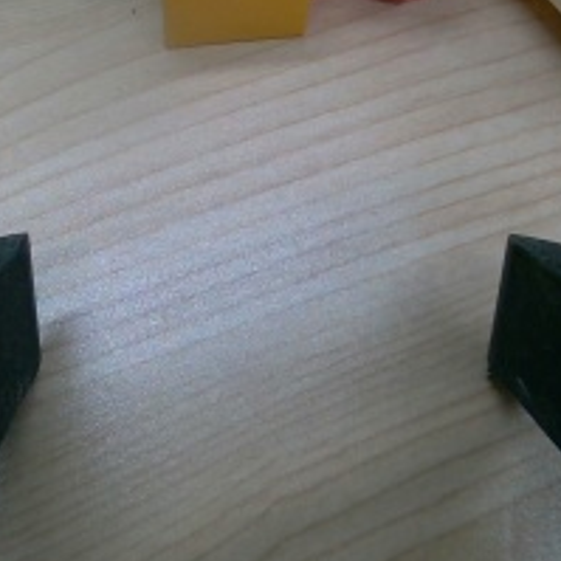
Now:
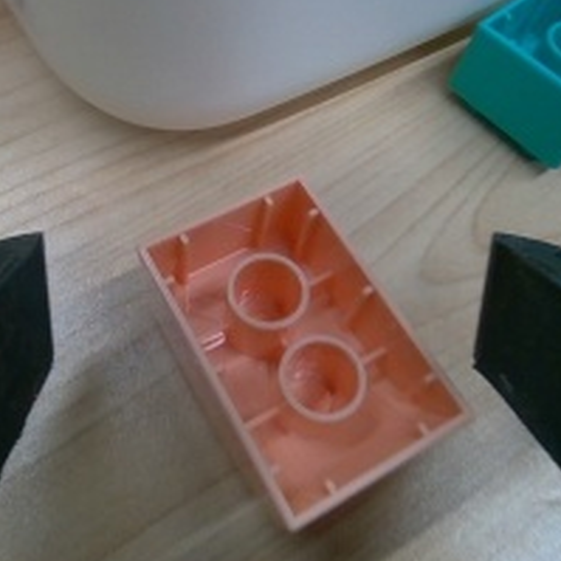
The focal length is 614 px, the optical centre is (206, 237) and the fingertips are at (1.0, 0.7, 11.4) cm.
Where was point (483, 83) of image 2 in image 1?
out of view
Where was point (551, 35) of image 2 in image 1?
out of view
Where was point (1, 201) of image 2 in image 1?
[524, 168]
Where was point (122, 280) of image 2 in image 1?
out of view
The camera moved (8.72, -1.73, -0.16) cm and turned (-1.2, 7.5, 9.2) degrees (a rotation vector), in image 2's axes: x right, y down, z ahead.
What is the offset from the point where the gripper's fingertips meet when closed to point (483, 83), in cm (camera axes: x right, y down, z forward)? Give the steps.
Same point in image 1: out of view, so can't triangulate
Estimated depth ≈ 13.5 cm
Right of the camera = (x - centre x) × depth / focal length = (483 - 206) × 13.5 / 614 = 6.1 cm
Down from the camera = (y - centre y) × depth / focal length = (83 - 237) × 13.5 / 614 = -3.4 cm
From the fingertips = (right, down, depth) - fingertips = (6.1, -3.4, 13.5) - (1.0, 0.7, 11.4) = (5.1, -4.1, 2.1) cm
Between the fingers? no
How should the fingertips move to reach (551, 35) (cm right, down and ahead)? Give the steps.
Same point in image 1: out of view, so can't triangulate
Estimated depth ≈ 12.9 cm
Right of the camera = (x - centre x) × depth / focal length = (551 - 206) × 12.9 / 614 = 7.2 cm
Down from the camera = (y - centre y) × depth / focal length = (35 - 237) × 12.9 / 614 = -4.2 cm
From the fingertips = (right, down, depth) - fingertips = (7.2, -4.2, 12.9) - (1.0, 0.7, 11.4) = (6.2, -4.9, 1.5) cm
Between the fingers? no
